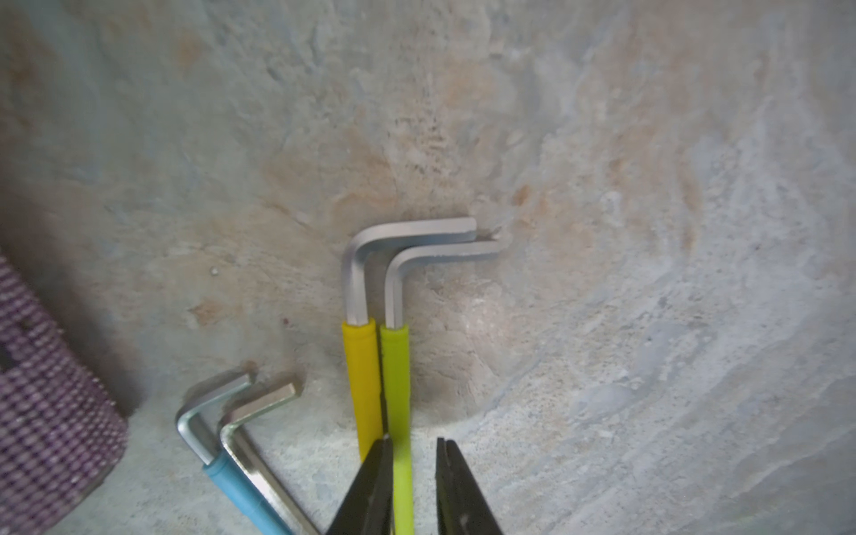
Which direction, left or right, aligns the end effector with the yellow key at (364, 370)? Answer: Left
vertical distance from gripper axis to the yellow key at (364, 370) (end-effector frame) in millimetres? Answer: 28 millimeters up
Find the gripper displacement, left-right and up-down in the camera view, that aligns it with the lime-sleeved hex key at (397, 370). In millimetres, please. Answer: 6 millimeters to the left, 26 millimeters up
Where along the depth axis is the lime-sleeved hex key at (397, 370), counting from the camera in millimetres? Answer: Around 86 millimeters
